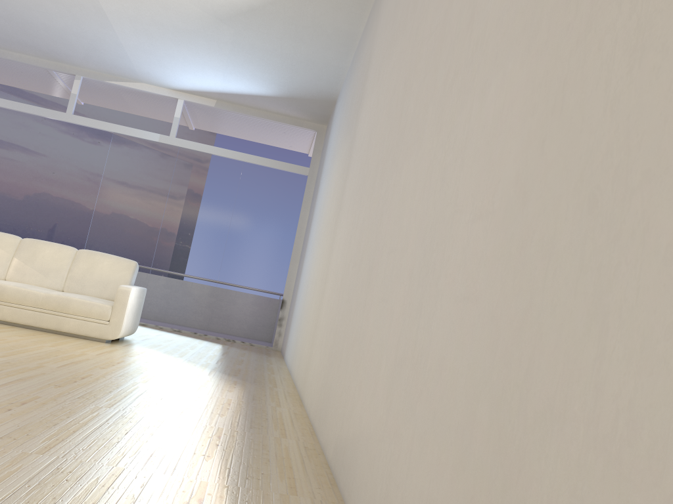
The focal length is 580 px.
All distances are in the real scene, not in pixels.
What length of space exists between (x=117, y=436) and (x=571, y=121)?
85.8 inches

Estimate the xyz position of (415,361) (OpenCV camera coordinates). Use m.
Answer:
(0.22, 0.30, 1.61)

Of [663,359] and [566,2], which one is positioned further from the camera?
[566,2]

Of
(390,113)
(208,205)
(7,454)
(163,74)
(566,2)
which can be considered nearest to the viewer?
(566,2)

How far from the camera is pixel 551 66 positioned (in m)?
1.12

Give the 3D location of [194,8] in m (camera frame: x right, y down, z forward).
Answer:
(-1.52, -2.60, 6.22)

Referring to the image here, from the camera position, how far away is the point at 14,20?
7.46m

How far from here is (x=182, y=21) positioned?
658 cm

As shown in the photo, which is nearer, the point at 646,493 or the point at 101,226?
the point at 646,493

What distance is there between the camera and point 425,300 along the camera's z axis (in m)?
1.64

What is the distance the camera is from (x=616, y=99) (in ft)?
2.83

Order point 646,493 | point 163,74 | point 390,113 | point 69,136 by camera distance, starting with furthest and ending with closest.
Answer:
point 69,136 → point 163,74 → point 390,113 → point 646,493

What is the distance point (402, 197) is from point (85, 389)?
7.05 feet

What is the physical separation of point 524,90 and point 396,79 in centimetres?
189

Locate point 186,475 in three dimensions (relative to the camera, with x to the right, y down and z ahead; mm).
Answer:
(-536, 803, 2091)

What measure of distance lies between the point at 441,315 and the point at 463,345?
0.20 meters

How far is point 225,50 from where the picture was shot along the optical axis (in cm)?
710

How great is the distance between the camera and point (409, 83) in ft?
8.65

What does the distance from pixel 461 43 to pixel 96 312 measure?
15.4 feet

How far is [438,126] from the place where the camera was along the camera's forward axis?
6.30 ft

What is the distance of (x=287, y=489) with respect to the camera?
7.09 feet

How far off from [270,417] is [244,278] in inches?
217
